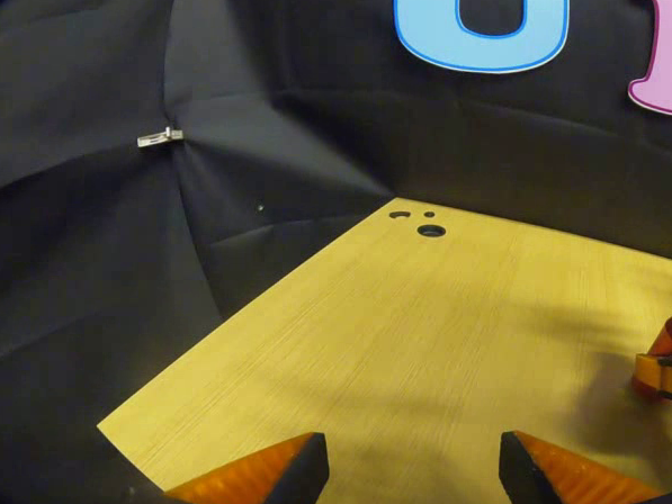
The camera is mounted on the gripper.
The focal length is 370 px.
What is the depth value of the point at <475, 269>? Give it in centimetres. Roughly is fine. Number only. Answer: 53
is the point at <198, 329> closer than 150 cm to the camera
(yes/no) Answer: Yes.
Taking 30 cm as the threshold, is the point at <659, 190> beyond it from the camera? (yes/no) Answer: Yes.
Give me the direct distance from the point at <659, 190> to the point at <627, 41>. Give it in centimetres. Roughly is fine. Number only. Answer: 30
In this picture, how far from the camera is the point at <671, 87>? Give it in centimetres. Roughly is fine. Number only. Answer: 31
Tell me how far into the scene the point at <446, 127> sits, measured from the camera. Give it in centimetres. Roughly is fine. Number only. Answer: 59
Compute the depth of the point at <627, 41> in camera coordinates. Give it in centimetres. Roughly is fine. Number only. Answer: 32
